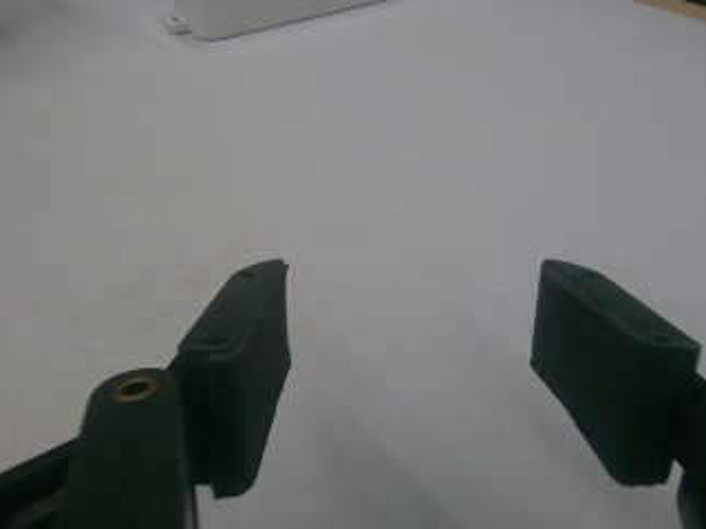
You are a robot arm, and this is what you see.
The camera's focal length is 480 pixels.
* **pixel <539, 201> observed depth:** 21.3 centimeters
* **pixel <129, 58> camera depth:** 32.0 centimeters
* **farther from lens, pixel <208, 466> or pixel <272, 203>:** Pixel <272, 203>
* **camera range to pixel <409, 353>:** 16.1 centimeters
